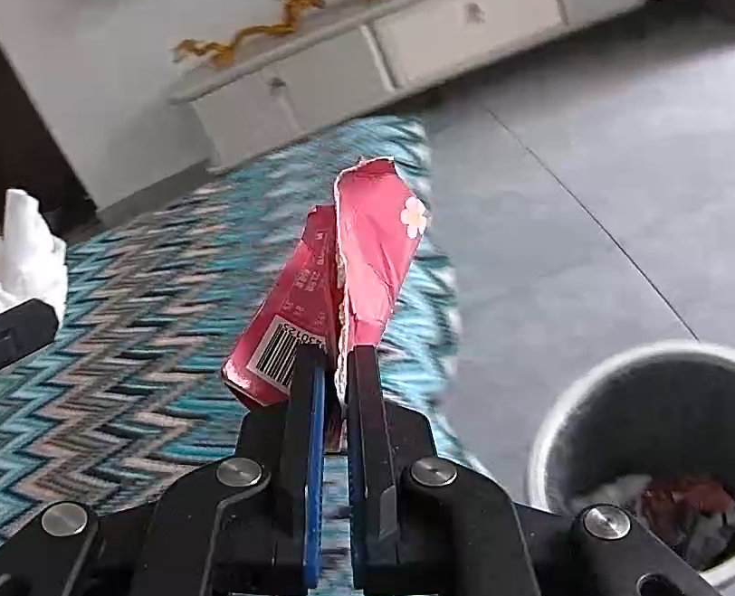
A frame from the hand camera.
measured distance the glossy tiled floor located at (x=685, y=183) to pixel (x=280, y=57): 1137 mm
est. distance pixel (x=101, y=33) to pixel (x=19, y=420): 1654 mm
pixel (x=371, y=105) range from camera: 1620 mm
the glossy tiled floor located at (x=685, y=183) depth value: 1005 mm
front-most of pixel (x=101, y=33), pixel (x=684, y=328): pixel (x=684, y=328)
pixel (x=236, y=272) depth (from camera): 458 mm
